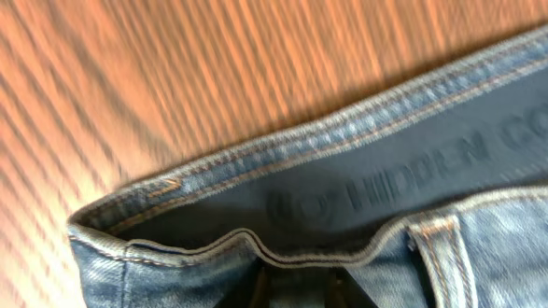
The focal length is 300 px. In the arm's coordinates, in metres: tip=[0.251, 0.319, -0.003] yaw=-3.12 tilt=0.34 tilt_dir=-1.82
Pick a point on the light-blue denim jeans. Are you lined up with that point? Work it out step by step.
Light-blue denim jeans: pixel (442, 174)
Spot straight below the gripper: (296, 276)
Offset right in the picture ≈ 0.048 m
Offset up in the picture ≈ 0.032 m
Picture right, in the arm's axes = (cos(yaw), sin(yaw)) = (cos(-3.12), sin(-3.12)) = (-1.000, -0.022)
Picture up, in the arm's axes = (-sin(yaw), cos(yaw)) = (0.022, -1.000)
Move = offset right × picture right + offset up × picture up = 0.048 × (-1.000, -0.022) + 0.032 × (0.022, -1.000) = (-0.047, -0.033) m
Target = tip + move = (0.251, 0.319) + (-0.047, -0.033) = (0.204, 0.286) m
Length of the move = √((-0.047)² + (-0.033)²) = 0.057 m
Lined up (within 0.02 m)? 0.057 ≥ 0.02, so no
